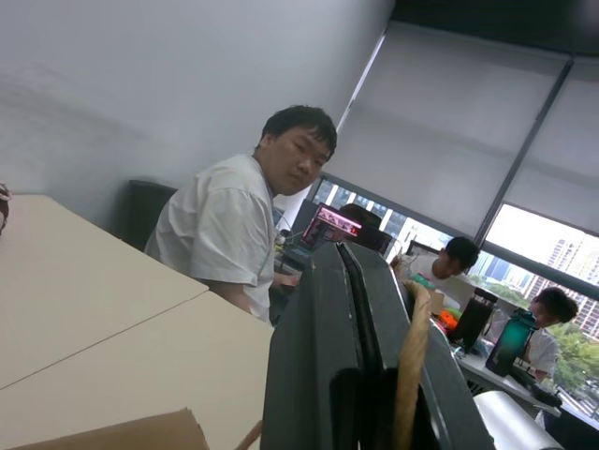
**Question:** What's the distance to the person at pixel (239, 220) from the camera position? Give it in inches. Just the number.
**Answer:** 32.1

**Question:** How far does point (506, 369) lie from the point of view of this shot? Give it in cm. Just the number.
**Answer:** 100.8

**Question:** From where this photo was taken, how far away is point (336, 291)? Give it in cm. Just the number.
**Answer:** 7.0

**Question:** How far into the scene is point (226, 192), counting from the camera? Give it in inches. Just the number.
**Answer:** 32.1

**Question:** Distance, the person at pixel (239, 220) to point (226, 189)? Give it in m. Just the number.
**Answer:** 0.074

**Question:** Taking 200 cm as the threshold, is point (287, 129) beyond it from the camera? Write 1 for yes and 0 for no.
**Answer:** 0

